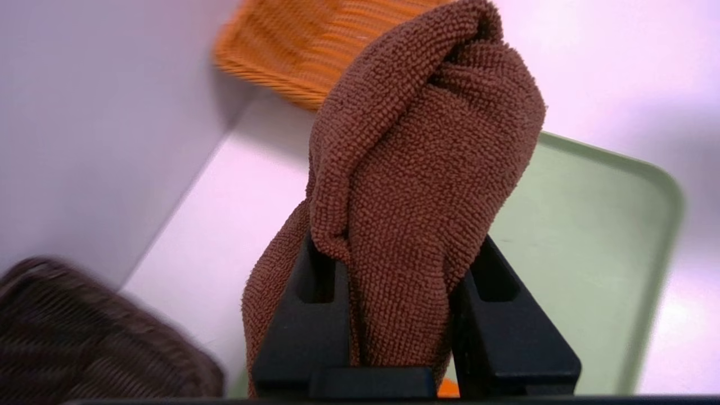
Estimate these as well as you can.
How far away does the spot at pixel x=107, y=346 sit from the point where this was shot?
0.330 metres
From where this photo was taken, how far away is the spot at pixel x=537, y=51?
0.380 metres
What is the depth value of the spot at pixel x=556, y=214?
0.312 metres
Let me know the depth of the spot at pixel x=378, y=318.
0.082 metres
